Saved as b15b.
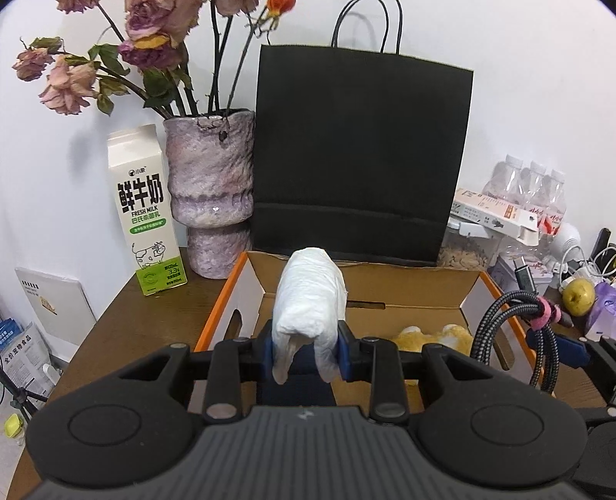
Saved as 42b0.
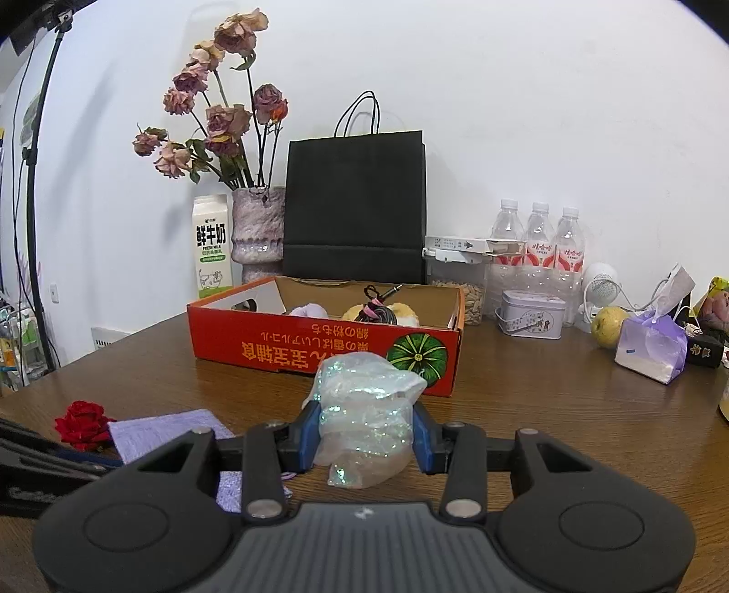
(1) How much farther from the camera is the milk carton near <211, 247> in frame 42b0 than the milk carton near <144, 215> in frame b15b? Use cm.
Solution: 26.3 cm
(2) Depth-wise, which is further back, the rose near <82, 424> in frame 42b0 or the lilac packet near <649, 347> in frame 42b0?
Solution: The lilac packet
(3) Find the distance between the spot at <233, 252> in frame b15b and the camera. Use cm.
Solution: Approx. 40.5 cm
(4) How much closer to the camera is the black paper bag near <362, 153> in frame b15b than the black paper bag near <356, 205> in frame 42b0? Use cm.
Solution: 22.8 cm
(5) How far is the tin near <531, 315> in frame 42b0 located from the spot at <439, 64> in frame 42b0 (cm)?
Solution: Approx. 52.4 cm
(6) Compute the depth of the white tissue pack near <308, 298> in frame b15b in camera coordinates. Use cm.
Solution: Approx. 12.9 cm
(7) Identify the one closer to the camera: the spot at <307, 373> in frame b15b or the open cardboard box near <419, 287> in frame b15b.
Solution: The spot at <307, 373> in frame b15b
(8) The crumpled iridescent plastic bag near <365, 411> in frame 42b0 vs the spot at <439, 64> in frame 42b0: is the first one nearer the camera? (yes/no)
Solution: Yes
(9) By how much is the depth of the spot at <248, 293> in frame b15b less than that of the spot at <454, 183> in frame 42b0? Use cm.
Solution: 25.2 cm
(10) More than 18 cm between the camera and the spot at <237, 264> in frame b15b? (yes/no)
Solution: Yes
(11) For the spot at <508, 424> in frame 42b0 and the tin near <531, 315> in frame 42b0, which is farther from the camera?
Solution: The tin near <531, 315> in frame 42b0
